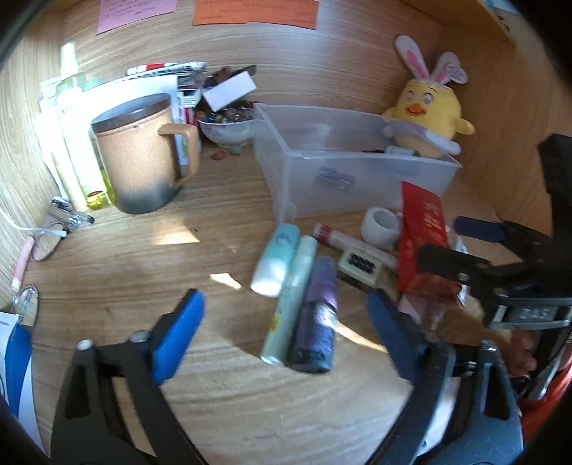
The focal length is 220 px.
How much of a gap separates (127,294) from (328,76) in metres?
0.451

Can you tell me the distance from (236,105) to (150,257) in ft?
0.828

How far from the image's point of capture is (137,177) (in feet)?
0.559

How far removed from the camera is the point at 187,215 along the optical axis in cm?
21.2

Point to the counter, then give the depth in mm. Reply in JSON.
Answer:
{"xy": [222, 386], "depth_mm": 109}

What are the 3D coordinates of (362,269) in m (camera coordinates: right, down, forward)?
(0.061, 0.030, 0.166)

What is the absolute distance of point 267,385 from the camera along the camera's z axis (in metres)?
0.114

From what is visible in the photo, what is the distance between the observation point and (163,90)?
178mm

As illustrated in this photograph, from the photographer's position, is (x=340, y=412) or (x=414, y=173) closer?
(x=340, y=412)

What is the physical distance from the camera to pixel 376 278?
16.1cm

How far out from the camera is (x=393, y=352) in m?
0.071

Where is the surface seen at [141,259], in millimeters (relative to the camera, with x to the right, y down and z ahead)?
(-132, 26, 168)

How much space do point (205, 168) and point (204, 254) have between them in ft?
0.484

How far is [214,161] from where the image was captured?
292 mm

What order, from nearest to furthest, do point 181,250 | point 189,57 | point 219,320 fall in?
point 219,320 < point 181,250 < point 189,57

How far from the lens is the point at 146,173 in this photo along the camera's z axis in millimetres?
174

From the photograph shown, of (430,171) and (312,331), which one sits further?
(430,171)

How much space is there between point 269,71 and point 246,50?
0.059m
